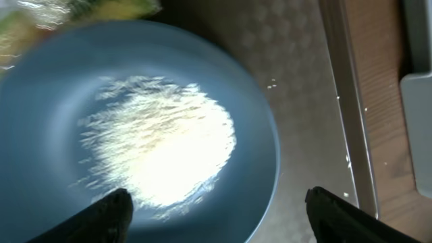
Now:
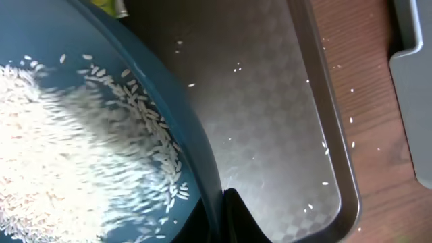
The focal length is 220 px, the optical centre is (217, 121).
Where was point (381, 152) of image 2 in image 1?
[387, 167]
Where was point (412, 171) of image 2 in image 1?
[413, 182]
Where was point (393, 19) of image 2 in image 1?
[405, 42]
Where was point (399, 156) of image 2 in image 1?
[403, 169]
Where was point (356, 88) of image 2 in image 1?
[370, 106]
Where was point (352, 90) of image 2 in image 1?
[365, 109]
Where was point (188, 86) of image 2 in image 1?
hidden
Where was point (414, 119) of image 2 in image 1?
[419, 136]
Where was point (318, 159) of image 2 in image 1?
[333, 175]
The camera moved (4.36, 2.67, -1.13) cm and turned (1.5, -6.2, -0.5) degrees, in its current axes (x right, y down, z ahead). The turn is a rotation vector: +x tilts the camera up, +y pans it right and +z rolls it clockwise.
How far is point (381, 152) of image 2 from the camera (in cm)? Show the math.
Match in image 1: (387, 167)
Lens distortion: small
Corrected for the turn = (387, 167) rotated by (-1.5, 6.2, 0.5) degrees = (429, 180)
Disparity in x = 429 - 381 = 48 px
Pixels from centre = 429 - 217 = 212 px
Depth = (focal length × move right - pixels from centre × move ahead) / disparity = (220 × 4.36 - 212 × (-1.13)) / 48 = (959.2 - (-239.56)) / 48 = 1198.76 / 48 = 25.0 cm
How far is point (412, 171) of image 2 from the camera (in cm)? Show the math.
Match in image 1: (413, 182)
Lens distortion: small
Corrected for the turn = (413, 182) rotated by (-1.5, 6.2, 0.5) degrees = (462, 198)
Disparity in x = 462 - 412 = 50 px
Pixels from centre = 462 - 217 = 245 px
Depth = (focal length × move right - pixels from centre × move ahead) / disparity = (220 × 4.36 - 245 × (-1.13)) / 50 = (959.2 - (-276.85)) / 50 = 1236.05 / 50 = 24.7 cm
